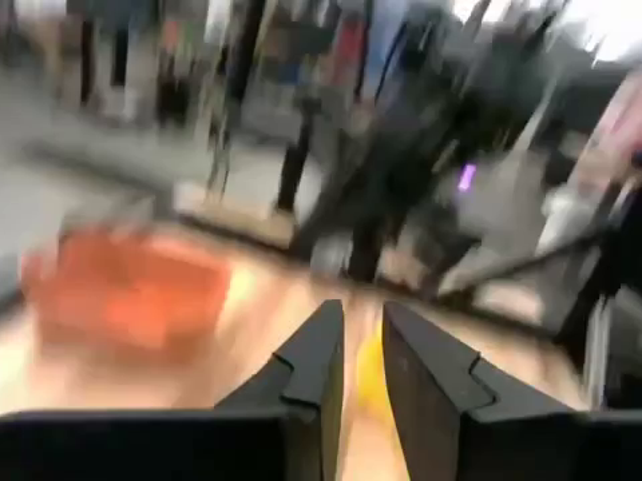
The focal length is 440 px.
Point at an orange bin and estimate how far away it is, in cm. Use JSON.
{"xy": [129, 291], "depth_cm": 56.1}
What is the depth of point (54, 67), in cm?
404.1
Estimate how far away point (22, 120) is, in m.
3.557
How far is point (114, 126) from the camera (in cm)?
402.8
